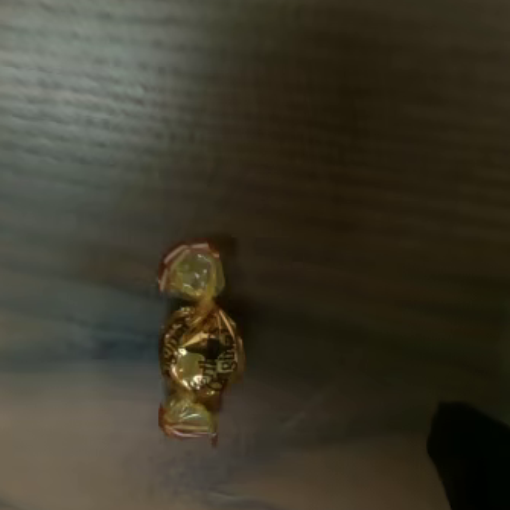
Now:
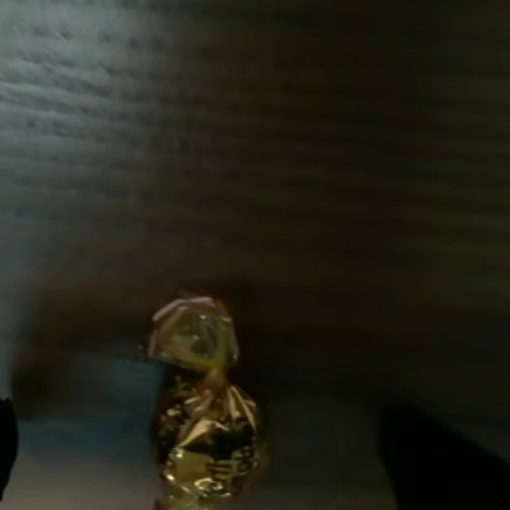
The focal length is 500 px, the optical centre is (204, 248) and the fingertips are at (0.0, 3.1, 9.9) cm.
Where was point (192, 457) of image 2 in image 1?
[191, 355]
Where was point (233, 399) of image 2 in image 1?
[219, 318]
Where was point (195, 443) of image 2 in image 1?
[192, 347]
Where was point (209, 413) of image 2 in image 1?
[202, 326]
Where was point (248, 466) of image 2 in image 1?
[229, 366]
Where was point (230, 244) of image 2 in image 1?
[222, 207]
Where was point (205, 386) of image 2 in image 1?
[200, 308]
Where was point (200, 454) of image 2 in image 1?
[196, 353]
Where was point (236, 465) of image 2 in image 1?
[220, 363]
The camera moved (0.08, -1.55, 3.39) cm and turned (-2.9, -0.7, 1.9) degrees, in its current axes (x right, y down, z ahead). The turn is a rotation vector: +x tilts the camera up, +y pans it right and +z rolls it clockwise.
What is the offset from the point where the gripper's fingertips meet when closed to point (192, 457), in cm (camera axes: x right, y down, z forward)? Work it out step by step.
In image 1: (191, 355)
Lens distortion: small
Corrected for the turn = (191, 355) rotated by (2.9, 0.7, -1.9) degrees = (200, 329)
Disparity in y = 329 - 457 = -128 px
Pixels from centre = 329 - 248 = 81 px
Depth = (focal length · move down - pixels from centre · move ahead) / disparity = (500 · (-1.55) - 81 · 3.39) / (-128) = (-775 - 274.59) / (-128) = -1049.59 / (-128) = 8.2 cm
Right of the camera = (x - centre x) · depth / focal length = (192 - 204) · 8.2 / 500 = -0.2 cm
Down from the camera = (y - centre y) · depth / focal length = (457 - 248) · 8.2 / 500 = 3.4 cm
Offset = (right, down, depth) - fingertips = (-0.2, 3.4, 8.2) - (0.0, 3.1, 9.9) = (-0.2, 0.3, -1.7) cm
Would closing now pinch that exact spot? yes
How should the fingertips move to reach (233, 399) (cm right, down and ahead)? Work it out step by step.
In image 1: (219, 318)
Lens distortion: small
Corrected for the turn = (219, 318) rotated by (2.9, 0.7, -1.9) degrees = (227, 292)
Disparity in y = 292 - 399 = -107 px
Pixels from centre = 292 - 248 = 44 px
Depth = (focal length · move down - pixels from centre · move ahead) / disparity = (500 · (-1.55) - 44 · 3.39) / (-107) = (-775 - 149.16) / (-107) = -924.16 / (-107) = 8.6 cm
Right of the camera = (x - centre x) · depth / focal length = (233 - 204) · 8.6 / 500 = 0.5 cm
Down from the camera = (y - centre y) · depth / focal length = (399 - 248) · 8.6 / 500 = 2.6 cm
Offset = (right, down, depth) - fingertips = (0.5, 2.6, 8.6) - (0.0, 3.1, 9.9) = (0.5, -0.5, -1.3) cm
Would closing now pinch that exact spot? yes
